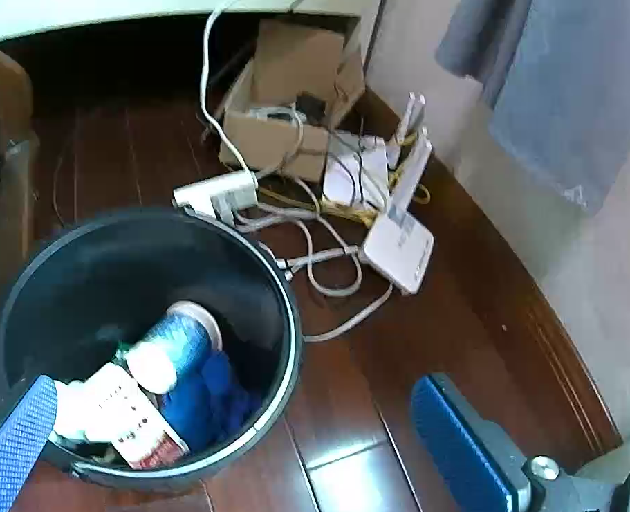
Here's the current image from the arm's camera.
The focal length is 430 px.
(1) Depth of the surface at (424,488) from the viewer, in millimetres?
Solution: ~481 mm
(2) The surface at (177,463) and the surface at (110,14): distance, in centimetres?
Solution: ~72.4 cm
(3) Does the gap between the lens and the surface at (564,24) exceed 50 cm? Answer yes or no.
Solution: no
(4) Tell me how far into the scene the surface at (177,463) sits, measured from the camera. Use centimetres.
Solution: ~22.7 cm
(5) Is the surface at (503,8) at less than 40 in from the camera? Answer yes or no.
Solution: yes
